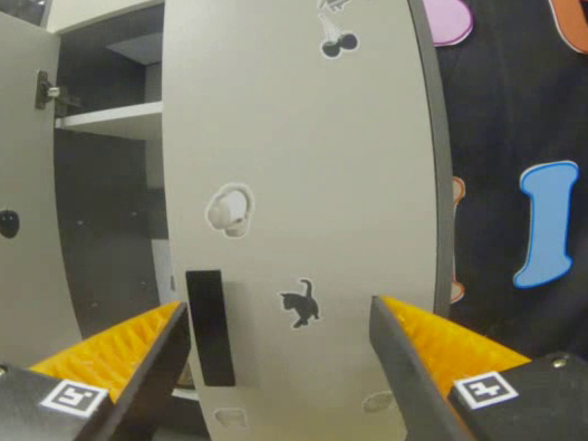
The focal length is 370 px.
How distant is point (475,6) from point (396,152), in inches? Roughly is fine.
22 inches
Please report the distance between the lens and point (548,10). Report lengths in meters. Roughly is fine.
0.51 meters
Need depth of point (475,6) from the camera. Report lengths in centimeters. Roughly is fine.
55 centimeters
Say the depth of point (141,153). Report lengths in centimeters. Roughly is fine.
65 centimeters
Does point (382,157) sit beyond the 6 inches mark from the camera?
Yes
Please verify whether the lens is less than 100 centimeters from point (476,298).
Yes
